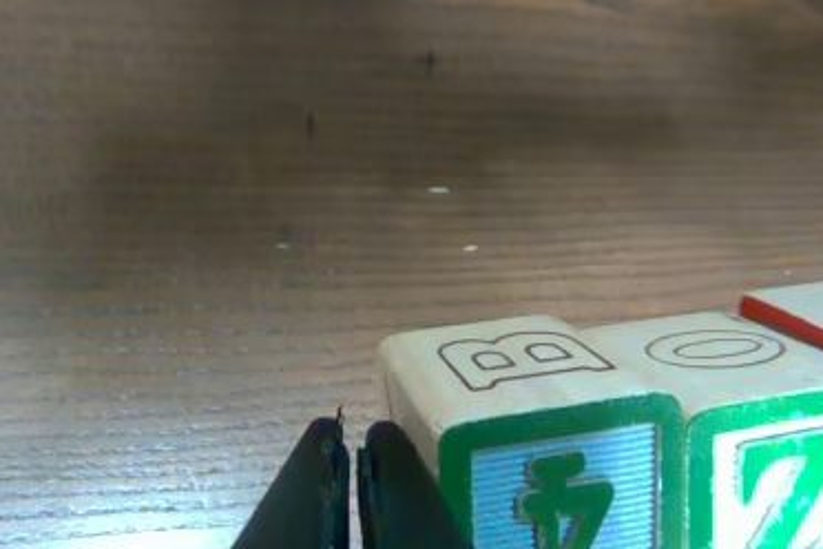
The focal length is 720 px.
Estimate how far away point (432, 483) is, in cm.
7.4
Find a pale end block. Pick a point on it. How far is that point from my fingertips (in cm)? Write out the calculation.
Where the fingertips would meet: at (351, 459), depth ~ 9.5 cm
Pale end block: at (547, 439), depth ~ 7.8 cm
Ahead = object depth - fingertip depth = 7.8 - 9.5 = -1.7 cm
Right of the fingertips ~ 2.2 cm
Down from the fingertips ~ -0.8 cm
Straight-line distance = sqrt(ahead**2 + right**2 + down**2) = sqrt((-1.7)**2 + 2.2**2 + (-0.8)**2) = 2.9 cm
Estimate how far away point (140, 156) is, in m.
0.172
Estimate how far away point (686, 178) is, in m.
0.213
